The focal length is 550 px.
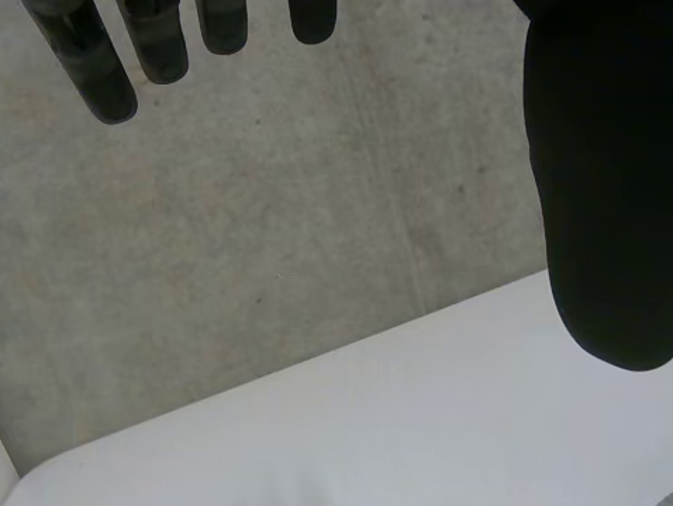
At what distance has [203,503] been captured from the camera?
499mm

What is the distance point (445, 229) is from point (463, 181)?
7.0 centimetres

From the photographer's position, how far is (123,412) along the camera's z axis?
71.8 cm

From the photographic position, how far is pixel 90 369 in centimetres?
70.2

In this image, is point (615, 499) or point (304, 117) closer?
point (615, 499)

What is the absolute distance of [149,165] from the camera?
67.7 cm

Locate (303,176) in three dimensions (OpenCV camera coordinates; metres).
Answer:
(-0.043, -0.099, 0.717)

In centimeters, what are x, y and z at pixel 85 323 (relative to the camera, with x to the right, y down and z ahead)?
(-31.6, 8.9, 69.1)

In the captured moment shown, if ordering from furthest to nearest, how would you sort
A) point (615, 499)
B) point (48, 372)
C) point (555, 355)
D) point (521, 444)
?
point (48, 372)
point (555, 355)
point (521, 444)
point (615, 499)

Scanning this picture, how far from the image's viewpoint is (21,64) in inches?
24.88

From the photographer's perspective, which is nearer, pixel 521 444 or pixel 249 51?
pixel 521 444

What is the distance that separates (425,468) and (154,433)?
37.7 cm

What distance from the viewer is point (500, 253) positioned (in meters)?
0.790

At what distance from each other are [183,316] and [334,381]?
21.4 centimetres

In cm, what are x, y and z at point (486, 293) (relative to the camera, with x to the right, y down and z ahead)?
(21.2, 5.8, 78.4)

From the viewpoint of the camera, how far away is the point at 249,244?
2.351 feet

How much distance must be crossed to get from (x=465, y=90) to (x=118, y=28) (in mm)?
442

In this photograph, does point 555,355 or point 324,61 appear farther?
point 324,61

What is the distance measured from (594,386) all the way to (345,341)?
34.7cm

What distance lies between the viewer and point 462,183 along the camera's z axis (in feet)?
2.502

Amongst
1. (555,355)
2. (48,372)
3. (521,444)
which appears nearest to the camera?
(521,444)

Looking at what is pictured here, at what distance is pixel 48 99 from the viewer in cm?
64.3

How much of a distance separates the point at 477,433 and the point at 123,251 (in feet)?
1.538
